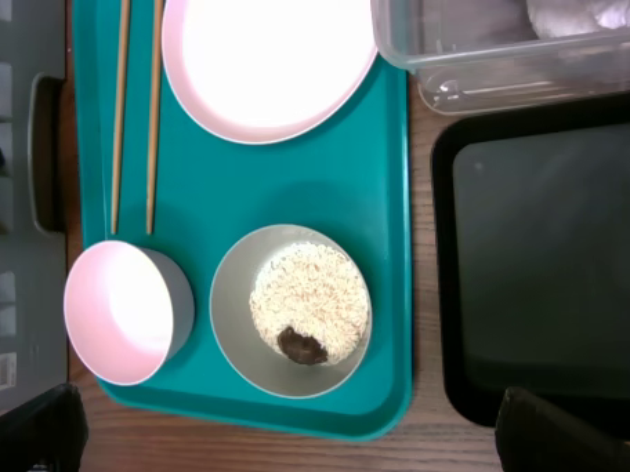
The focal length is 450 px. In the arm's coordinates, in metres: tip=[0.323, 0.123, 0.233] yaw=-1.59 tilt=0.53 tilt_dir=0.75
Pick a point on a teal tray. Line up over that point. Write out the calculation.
Teal tray: at (322, 181)
Spot straight below the gripper: (419, 280)
Gap right in the image ~ -0.072 m
Gap up in the image ~ 0.072 m
Image right, in the arm's axes = (cos(yaw), sin(yaw)) = (cos(-1.59), sin(-1.59)) = (-0.019, -1.000)
Image up, in the arm's axes = (-sin(yaw), cos(yaw)) = (1.000, -0.019)
Move = gap right * image right + gap up * image up = -0.072 * (-0.019, -1.000) + 0.072 * (1.000, -0.019) = (0.073, 0.071) m
Goal = tip + move = (0.323, 0.123) + (0.073, 0.071) = (0.396, 0.194) m
Length of the move = sqrt(0.073**2 + 0.071**2) = 0.102 m
Lined up before the move (within 0.02 m)? 0.102 >= 0.02, so no
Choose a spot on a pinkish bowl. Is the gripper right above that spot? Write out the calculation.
Pinkish bowl: at (129, 302)
Spot straight below the gripper: (419, 280)
Gap right in the image ~ -0.253 m
Gap up in the image ~ -0.034 m
Image right, in the arm's axes = (cos(yaw), sin(yaw)) = (cos(-1.59), sin(-1.59)) = (-0.019, -1.000)
Image up, in the arm's axes = (-sin(yaw), cos(yaw)) = (1.000, -0.019)
Move = gap right * image right + gap up * image up = -0.253 * (-0.019, -1.000) + (-0.034) * (1.000, -0.019) = (-0.029, 0.254) m
Goal = tip + move = (0.323, 0.123) + (-0.029, 0.254) = (0.294, 0.377) m
Length of the move = sqrt((-0.029)**2 + 0.254**2) = 0.256 m
Lined up (within 0.02 m)? 0.256 >= 0.02, so no
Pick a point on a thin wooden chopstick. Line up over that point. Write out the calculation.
Thin wooden chopstick: at (119, 133)
Spot straight below the gripper: (419, 280)
Gap right in the image ~ -0.270 m
Gap up in the image ~ 0.121 m
Image right, in the arm's axes = (cos(yaw), sin(yaw)) = (cos(-1.59), sin(-1.59)) = (-0.019, -1.000)
Image up, in the arm's axes = (-sin(yaw), cos(yaw)) = (1.000, -0.019)
Move = gap right * image right + gap up * image up = -0.270 * (-0.019, -1.000) + 0.121 * (1.000, -0.019) = (0.126, 0.268) m
Goal = tip + move = (0.323, 0.123) + (0.126, 0.268) = (0.449, 0.391) m
Length of the move = sqrt(0.126**2 + 0.268**2) = 0.296 m
Lined up before the move (within 0.02 m)? 0.296 >= 0.02, so no
